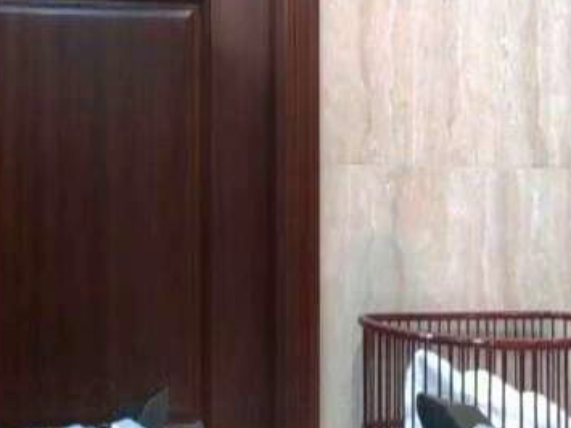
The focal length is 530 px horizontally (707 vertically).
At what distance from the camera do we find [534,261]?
38.43 inches

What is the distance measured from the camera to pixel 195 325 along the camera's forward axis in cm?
98.8

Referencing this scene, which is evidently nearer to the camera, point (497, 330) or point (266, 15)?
point (497, 330)

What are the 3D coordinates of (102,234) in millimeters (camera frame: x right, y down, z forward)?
(-342, 28, 965)

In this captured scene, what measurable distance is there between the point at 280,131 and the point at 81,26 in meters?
0.406

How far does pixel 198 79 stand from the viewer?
997mm

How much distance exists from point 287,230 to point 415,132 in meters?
0.271

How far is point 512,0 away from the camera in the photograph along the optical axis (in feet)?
3.246

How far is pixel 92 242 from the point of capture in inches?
37.86

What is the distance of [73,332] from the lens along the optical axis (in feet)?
3.131

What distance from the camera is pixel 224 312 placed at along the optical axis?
996mm

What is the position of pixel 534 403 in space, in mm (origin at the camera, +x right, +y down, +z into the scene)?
(344, 196, 722)

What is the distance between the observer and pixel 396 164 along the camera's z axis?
0.945 meters

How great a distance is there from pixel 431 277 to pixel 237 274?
360mm

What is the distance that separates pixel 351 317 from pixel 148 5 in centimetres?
57.6

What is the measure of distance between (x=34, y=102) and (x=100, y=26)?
0.161 m

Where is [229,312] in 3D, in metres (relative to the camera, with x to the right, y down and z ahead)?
(-0.108, 0.142, 0.996)

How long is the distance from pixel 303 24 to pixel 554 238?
55.1 cm

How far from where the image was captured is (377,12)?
3.115ft
